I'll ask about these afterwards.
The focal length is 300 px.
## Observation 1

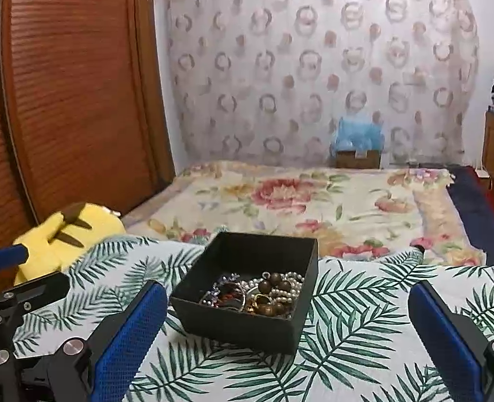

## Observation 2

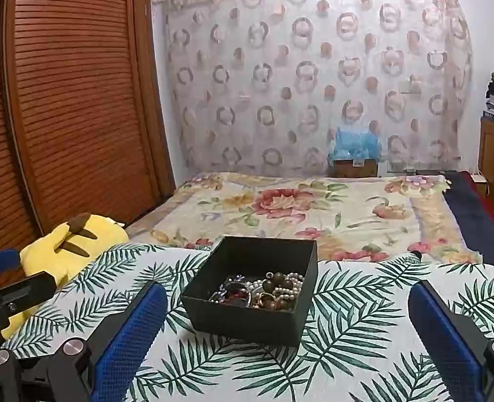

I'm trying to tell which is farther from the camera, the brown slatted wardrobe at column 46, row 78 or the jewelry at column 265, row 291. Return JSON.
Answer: {"result": "brown slatted wardrobe"}
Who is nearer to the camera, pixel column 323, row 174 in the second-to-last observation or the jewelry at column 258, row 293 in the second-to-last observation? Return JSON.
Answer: {"result": "jewelry at column 258, row 293 in the second-to-last observation"}
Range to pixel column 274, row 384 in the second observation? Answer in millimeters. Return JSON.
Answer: {"result_mm": 246}
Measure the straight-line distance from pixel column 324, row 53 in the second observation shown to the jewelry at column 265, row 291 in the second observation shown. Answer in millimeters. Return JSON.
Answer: {"result_mm": 1970}
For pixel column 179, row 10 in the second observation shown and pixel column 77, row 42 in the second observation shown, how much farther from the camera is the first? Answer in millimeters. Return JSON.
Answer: {"result_mm": 1097}
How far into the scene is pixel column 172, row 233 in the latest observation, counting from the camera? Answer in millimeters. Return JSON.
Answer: {"result_mm": 1120}
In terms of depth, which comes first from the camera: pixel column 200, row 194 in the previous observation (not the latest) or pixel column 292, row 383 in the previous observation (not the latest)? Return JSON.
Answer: {"result": "pixel column 292, row 383 in the previous observation (not the latest)"}
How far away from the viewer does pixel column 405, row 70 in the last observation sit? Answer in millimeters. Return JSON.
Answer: {"result_mm": 1706}
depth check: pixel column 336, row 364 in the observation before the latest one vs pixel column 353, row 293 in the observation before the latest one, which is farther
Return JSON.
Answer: {"result": "pixel column 353, row 293 in the observation before the latest one"}
